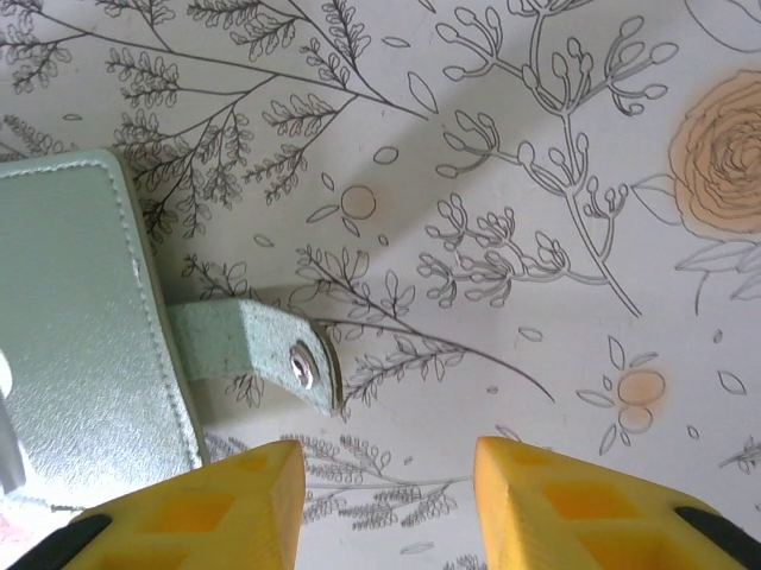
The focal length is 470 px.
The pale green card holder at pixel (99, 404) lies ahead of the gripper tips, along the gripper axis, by 3.3cm.
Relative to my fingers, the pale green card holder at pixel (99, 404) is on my left.
